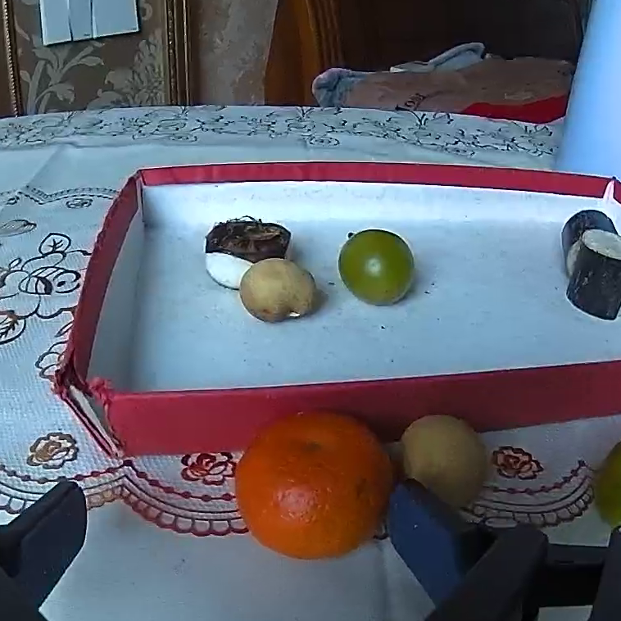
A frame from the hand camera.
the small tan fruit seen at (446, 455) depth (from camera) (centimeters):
17
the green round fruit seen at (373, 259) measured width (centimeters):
3
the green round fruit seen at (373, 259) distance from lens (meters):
0.26
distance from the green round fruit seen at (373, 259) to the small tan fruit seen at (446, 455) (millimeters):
115
